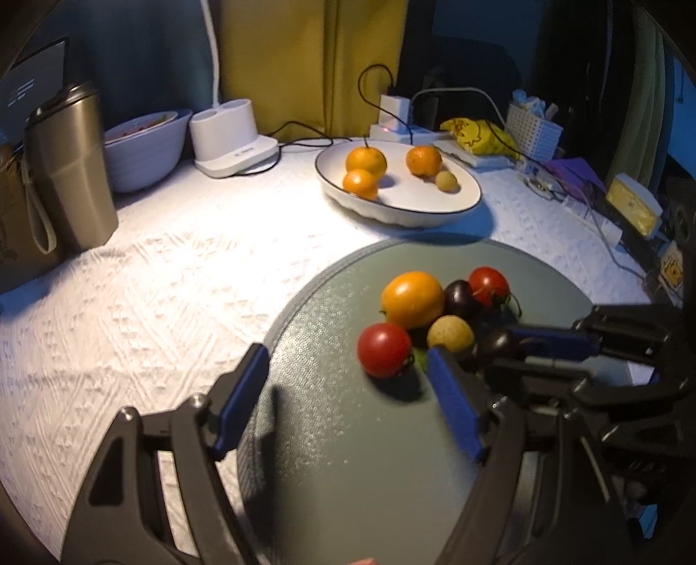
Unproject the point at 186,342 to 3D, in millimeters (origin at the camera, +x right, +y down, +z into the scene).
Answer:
(-94, 36, 135)

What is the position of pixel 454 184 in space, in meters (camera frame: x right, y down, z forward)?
(0.120, -0.107, 0.265)

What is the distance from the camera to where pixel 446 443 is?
0.355ft

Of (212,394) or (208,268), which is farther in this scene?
(208,268)

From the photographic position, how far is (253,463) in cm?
9.6

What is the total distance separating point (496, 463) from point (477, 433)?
0.015 metres

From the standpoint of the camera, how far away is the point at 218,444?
0.202ft

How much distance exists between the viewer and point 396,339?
12.1 cm

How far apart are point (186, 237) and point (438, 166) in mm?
272

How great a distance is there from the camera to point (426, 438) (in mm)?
110

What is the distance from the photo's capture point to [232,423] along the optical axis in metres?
0.072

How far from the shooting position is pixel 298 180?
27.8 centimetres

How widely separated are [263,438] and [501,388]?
0.372 feet

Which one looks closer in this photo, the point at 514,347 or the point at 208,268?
the point at 514,347

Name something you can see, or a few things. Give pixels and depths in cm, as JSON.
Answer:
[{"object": "white basket", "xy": [533, 131], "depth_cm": 35.1}]

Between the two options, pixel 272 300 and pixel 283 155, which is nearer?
pixel 272 300

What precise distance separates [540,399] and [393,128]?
40.6cm

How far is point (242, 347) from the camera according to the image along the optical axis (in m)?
0.139
